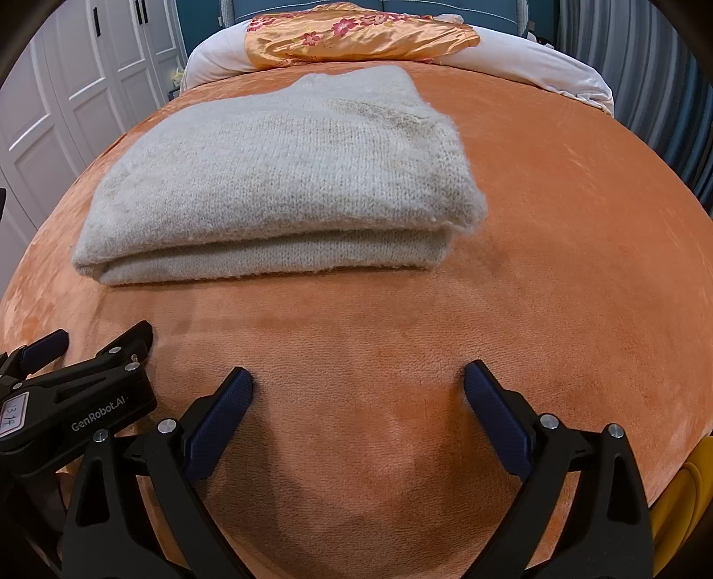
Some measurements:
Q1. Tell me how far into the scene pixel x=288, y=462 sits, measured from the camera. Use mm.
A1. That's 90 millimetres.

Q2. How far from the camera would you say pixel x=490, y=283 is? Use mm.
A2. Close to 130 millimetres.

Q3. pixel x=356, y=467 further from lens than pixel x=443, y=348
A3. no

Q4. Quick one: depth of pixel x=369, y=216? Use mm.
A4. Approximately 104 millimetres.

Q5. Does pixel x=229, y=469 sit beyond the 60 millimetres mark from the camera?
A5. yes

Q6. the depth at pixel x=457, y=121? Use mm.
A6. I'd say 251 millimetres.

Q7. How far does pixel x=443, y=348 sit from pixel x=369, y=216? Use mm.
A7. They're about 63 millimetres apart.

